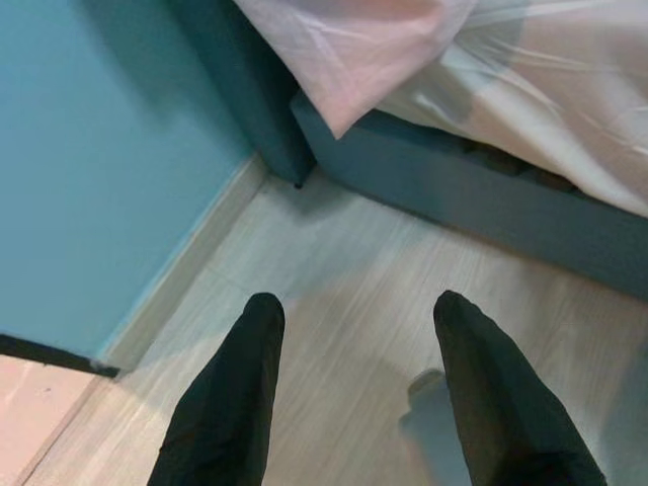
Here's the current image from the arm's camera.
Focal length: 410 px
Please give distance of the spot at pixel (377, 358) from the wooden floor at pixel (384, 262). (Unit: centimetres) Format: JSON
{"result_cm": 14.6}

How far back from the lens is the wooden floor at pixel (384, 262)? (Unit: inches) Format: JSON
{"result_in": 25.4}

